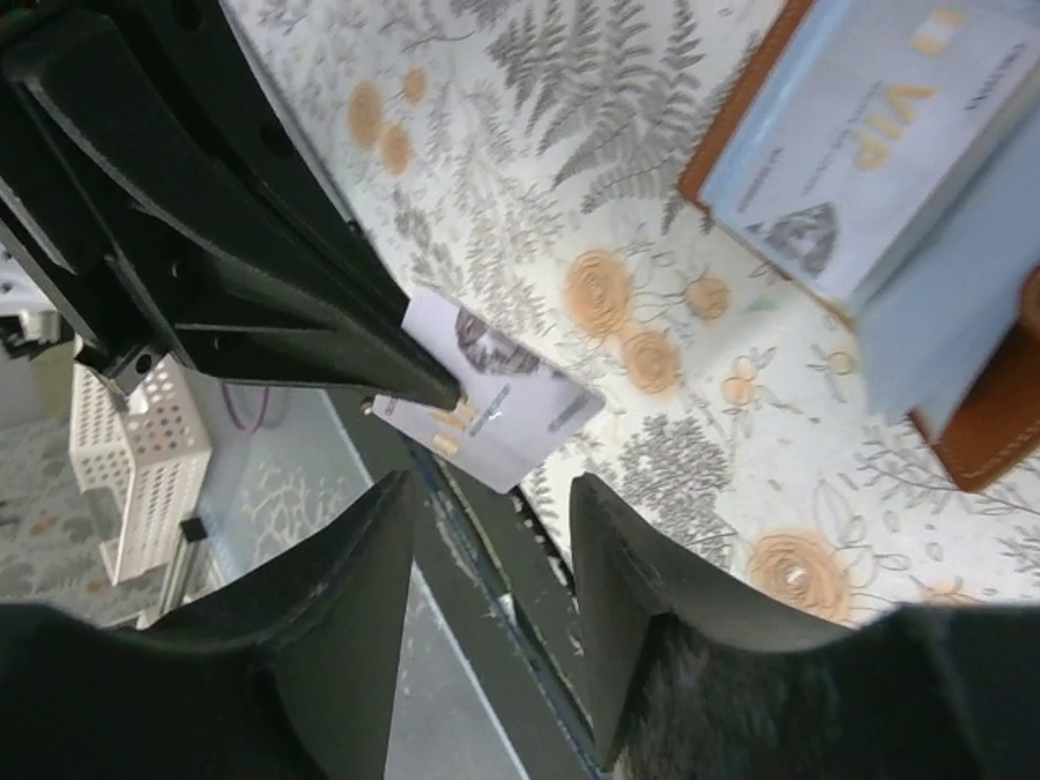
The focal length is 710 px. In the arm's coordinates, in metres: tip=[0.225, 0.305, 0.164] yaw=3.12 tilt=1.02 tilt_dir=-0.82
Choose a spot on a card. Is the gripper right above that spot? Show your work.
Card: pixel (525, 407)
Spot straight below the gripper: (828, 383)
Offset right in the picture ≈ -0.024 m
Offset up in the picture ≈ 0.007 m (measured in the arm's xy plane; from this camera angle, the point appears below the landing spot)
Picture right, in the arm's axes = (cos(yaw), sin(yaw)) = (cos(3.12), sin(3.12)) = (-1.000, 0.022)
Picture up, in the arm's axes = (-sin(yaw), cos(yaw)) = (-0.022, -1.000)
Move = offset right · picture right + offset up · picture up = -0.024 · (-1.000, 0.022) + 0.007 · (-0.022, -1.000) = (0.024, -0.008) m
Goal = tip + move = (0.225, 0.305) + (0.024, -0.008) = (0.249, 0.297) m
Length of the move = √(0.024² + (-0.008)²) = 0.025 m
Lined up (within 0.02 m)? 0.025 ≥ 0.02, so no
